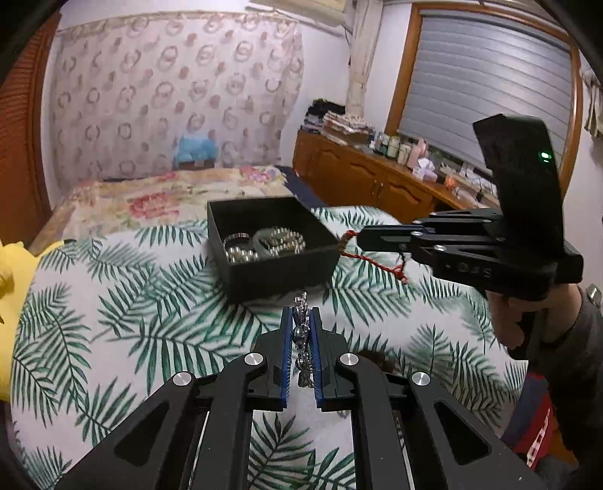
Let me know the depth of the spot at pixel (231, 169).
Approximately 133.9cm.
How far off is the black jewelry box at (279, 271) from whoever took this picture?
Approximately 22.8cm.
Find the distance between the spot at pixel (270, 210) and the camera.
Approximately 32.3cm.
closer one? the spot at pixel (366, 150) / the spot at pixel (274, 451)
The spot at pixel (274, 451).
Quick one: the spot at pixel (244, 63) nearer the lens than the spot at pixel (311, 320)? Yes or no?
No.
